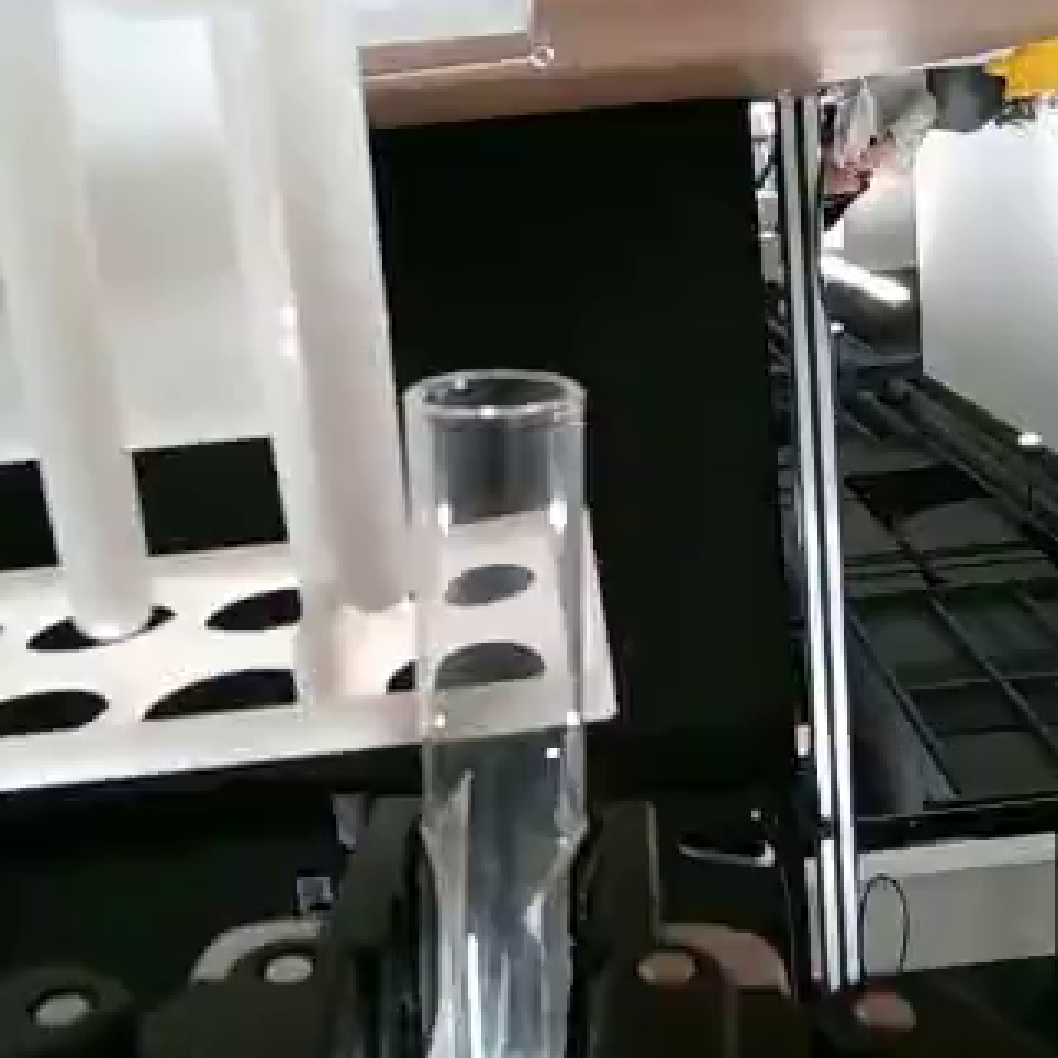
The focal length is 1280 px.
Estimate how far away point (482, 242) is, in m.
1.385
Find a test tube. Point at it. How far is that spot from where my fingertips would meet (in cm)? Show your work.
Where the fingertips would meet: at (518, 865), depth ~ 15.6 cm
Test tube: at (496, 440), depth ~ 12.7 cm
Forward = object depth - fingertip depth = 12.7 - 15.6 = -2.9 cm
Right of the fingertips ~ -0.1 cm
Down from the fingertips ~ -5.2 cm
Total distance = sqrt(forward**2 + right**2 + down**2) = sqrt((-2.9)**2 + (-0.1)**2 + (-5.2)**2) = 6.0 cm
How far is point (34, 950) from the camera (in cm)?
154.6
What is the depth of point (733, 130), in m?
1.369
